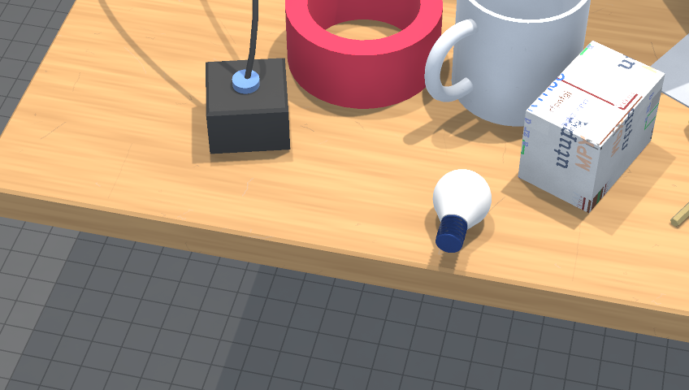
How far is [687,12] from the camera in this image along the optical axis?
1.06m

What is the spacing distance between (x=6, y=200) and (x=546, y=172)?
34.4 cm

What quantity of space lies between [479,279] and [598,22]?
252 millimetres

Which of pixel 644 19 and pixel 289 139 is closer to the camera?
pixel 289 139

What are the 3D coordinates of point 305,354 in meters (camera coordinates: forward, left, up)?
(1.880, 0.050, -0.202)

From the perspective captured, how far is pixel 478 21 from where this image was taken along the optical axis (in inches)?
36.71

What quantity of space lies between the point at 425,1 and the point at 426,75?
7.6 centimetres

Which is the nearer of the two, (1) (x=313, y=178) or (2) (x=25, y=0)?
(1) (x=313, y=178)

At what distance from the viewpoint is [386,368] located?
6.119 feet

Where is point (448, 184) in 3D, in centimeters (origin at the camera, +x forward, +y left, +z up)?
(90.1, -6.3, 0.6)

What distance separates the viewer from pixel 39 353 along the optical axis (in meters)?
1.88

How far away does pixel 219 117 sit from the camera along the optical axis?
94.0 cm

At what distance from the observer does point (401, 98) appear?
1.00 meters

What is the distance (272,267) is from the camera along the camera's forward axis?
6.484 feet

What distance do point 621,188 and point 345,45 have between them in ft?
0.65

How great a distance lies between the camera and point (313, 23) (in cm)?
97.9

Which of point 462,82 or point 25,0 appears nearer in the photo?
point 462,82
